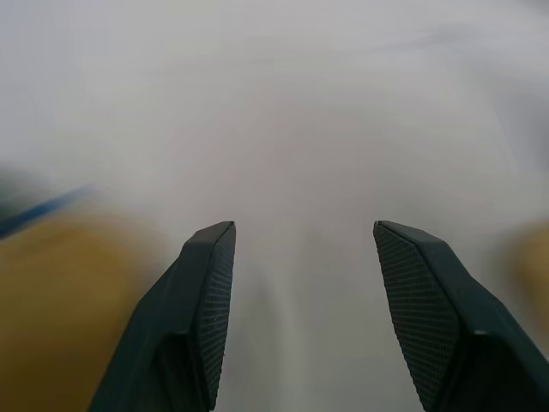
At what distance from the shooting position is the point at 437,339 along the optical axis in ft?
0.211

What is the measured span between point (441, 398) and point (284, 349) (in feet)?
0.198

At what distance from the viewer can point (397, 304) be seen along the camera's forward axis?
8.3cm

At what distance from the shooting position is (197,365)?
62 mm

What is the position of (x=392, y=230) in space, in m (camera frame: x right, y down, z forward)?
(0.031, 0.006, 0.089)

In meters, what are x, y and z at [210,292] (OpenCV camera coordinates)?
(-0.013, 0.017, 0.068)

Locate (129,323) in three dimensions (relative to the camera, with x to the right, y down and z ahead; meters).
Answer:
(-0.027, 0.021, 0.061)

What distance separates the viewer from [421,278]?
7.1 cm

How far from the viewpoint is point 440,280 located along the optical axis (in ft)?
0.214

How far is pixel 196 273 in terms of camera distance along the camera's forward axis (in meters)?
0.068

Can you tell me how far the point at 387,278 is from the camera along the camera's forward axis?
0.093 metres

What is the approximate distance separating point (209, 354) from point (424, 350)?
44 mm

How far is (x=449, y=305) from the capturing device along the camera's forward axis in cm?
6.1

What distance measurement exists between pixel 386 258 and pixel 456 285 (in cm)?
2.9

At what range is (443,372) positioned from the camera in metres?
0.062
